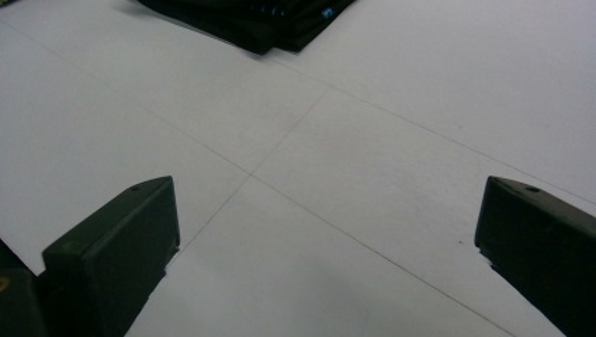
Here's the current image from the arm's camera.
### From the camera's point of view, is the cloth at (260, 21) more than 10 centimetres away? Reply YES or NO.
YES

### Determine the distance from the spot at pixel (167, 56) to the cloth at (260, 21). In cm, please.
about 8.2 centimetres

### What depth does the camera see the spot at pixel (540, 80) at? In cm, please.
about 22.6 centimetres

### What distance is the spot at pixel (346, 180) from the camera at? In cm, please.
about 18.4 centimetres

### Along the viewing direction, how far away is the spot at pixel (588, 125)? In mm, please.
about 203 millimetres

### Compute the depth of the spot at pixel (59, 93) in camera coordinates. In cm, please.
about 22.8 centimetres

